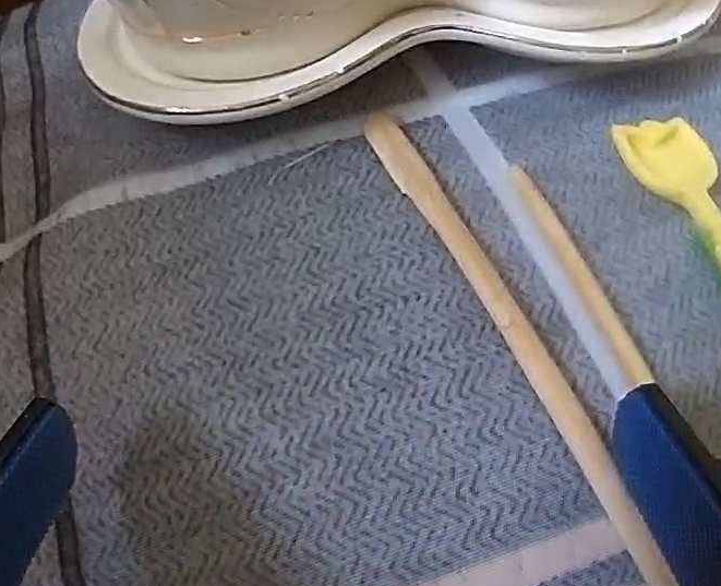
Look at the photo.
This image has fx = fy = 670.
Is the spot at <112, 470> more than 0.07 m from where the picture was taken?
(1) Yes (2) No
(1) Yes
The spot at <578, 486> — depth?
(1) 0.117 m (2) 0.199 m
(1) 0.117 m
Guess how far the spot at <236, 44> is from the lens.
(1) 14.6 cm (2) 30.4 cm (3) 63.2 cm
(1) 14.6 cm
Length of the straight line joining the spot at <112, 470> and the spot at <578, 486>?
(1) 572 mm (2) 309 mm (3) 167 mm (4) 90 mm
(4) 90 mm
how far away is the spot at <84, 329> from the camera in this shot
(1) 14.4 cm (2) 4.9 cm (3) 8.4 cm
(1) 14.4 cm
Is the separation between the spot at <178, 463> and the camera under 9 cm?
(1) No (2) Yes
(1) No
